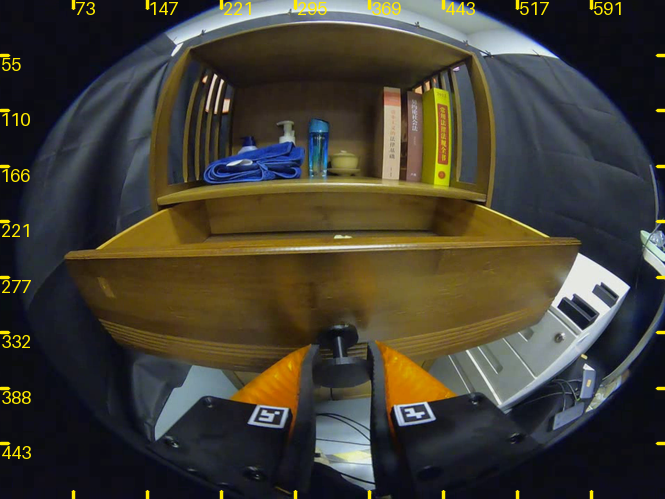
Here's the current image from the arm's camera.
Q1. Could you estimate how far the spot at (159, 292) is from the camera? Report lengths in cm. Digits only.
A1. 14

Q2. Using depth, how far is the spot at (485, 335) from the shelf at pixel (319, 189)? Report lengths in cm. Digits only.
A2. 28

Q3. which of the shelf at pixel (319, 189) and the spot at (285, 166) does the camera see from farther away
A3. spot at (285, 166)

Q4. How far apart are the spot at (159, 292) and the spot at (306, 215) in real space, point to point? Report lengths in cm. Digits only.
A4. 32

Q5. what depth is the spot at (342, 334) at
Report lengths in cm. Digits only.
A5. 15

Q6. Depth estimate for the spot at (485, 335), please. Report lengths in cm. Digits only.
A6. 17

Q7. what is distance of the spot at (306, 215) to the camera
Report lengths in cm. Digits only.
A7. 43

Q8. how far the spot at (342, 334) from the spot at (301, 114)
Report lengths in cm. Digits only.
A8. 65

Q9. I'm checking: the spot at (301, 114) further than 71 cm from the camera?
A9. no

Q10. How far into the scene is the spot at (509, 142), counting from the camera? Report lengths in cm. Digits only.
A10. 75

